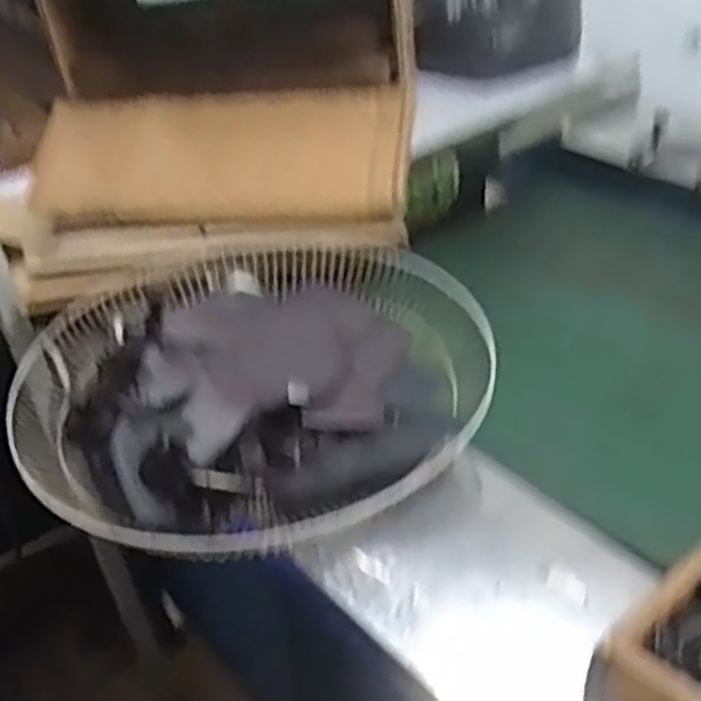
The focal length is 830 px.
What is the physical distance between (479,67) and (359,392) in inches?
30.48

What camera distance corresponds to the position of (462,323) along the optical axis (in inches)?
31.30

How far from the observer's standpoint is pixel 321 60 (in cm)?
104.1

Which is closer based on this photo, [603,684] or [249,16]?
[603,684]

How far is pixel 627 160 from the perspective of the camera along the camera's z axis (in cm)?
123.2

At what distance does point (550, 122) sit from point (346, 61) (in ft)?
1.281

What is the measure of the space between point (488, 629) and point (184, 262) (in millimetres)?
542

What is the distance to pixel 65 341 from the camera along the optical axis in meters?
0.848

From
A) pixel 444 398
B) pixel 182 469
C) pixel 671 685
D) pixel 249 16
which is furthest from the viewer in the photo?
pixel 249 16

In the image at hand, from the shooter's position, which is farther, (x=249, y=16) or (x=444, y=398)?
(x=249, y=16)

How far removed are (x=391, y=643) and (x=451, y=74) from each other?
1027 mm

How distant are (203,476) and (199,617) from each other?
3.315ft

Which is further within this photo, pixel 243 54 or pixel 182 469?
pixel 243 54

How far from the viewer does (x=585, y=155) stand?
1.294m

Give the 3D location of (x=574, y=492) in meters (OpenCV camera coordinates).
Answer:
(0.228, 0.149, 0.844)

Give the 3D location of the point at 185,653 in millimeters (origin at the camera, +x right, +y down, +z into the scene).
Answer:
(-321, 589, 1512)

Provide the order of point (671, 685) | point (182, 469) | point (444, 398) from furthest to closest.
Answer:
point (444, 398) → point (182, 469) → point (671, 685)

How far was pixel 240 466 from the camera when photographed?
688 millimetres

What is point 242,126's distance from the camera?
103.8 centimetres

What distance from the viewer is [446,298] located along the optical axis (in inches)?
32.60

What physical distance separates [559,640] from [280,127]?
689 millimetres

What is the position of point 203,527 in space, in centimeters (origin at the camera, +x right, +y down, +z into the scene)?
(-11.5, 13.9, 62.4)

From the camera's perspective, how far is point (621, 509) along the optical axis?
0.828m
